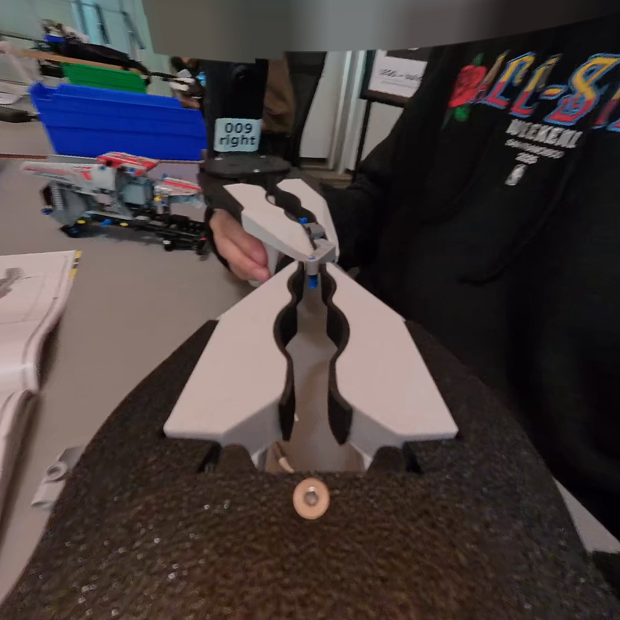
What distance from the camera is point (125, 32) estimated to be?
163.91 inches

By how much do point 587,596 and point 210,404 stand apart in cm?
7.2

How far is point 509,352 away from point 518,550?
9.30 inches

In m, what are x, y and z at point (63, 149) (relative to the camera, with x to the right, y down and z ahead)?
(-0.468, -0.308, 0.550)

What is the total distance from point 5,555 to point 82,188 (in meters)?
0.311

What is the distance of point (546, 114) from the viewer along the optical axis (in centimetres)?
21.5

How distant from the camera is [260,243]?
0.741 feet

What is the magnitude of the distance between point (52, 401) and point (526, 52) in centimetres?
43.5

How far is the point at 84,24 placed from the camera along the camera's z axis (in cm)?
423.2

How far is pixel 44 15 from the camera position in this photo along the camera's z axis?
4.164m

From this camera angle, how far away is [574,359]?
20.5 centimetres

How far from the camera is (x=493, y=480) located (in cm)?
5.8

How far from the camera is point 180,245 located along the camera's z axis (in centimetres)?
35.1

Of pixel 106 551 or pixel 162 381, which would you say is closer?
pixel 106 551

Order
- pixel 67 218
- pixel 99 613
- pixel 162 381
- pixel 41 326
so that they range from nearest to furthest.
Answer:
pixel 99 613, pixel 162 381, pixel 41 326, pixel 67 218

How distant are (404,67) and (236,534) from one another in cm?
88.8

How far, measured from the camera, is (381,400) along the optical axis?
0.236ft

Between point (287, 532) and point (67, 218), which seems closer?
point (287, 532)

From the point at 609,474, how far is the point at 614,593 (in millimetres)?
88

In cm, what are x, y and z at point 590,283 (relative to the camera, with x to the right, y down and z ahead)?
(18.8, -1.8, 19.4)

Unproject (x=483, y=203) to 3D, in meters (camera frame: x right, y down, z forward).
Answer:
(0.156, -0.097, 0.258)

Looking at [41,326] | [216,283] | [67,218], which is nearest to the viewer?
[41,326]
